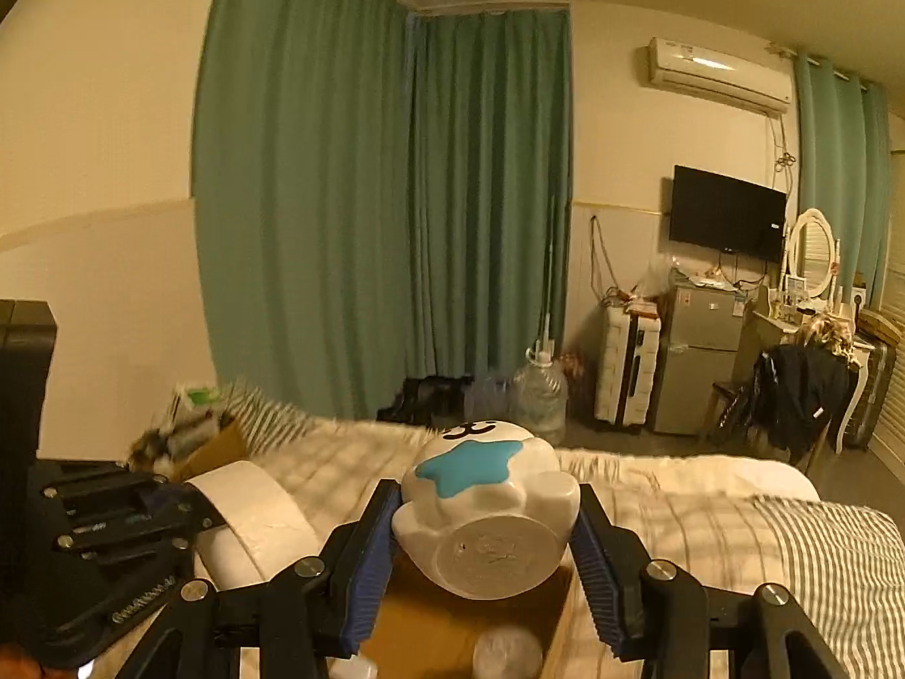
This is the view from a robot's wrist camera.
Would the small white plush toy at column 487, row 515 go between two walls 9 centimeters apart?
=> yes
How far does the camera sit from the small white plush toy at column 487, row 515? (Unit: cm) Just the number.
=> 9.5
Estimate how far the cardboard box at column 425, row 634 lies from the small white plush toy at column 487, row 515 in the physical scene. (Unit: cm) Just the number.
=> 39.1
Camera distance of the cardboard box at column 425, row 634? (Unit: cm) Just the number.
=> 39.0
